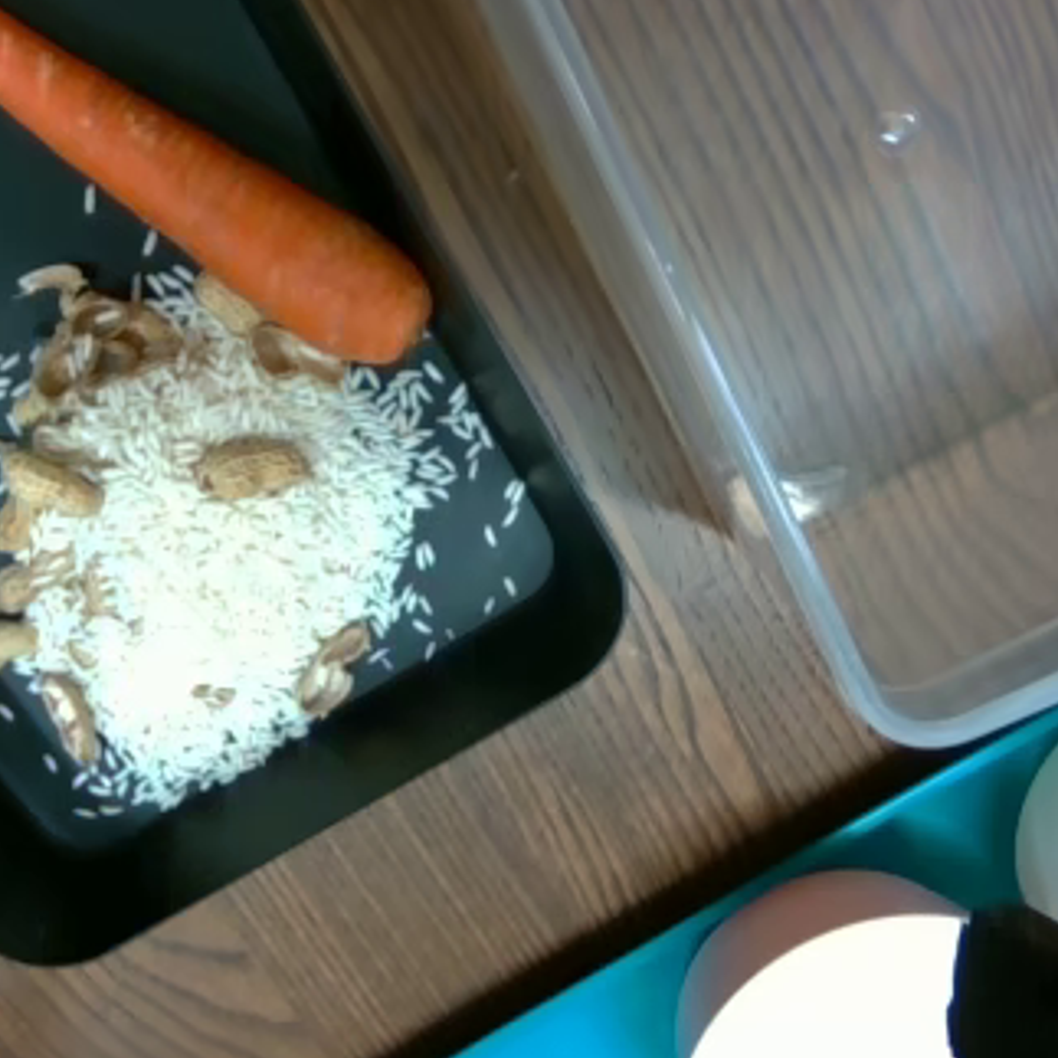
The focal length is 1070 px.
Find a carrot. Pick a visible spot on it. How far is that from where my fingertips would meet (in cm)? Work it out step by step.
Where the fingertips would meet: pixel (441, 943), depth ~ 9.5 cm
Carrot: pixel (270, 237), depth ~ 23.6 cm
Forward = object depth - fingertip depth = 23.6 - 9.5 = 14.1 cm
Right of the fingertips ~ -3.9 cm
Down from the fingertips ~ -10.7 cm
Distance = sqrt(forward**2 + right**2 + down**2) = sqrt(14.1**2 + (-3.9)**2 + (-10.7)**2) = 18.1 cm
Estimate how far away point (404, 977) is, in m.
0.33
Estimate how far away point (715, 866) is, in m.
0.33
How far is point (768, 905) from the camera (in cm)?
31.5
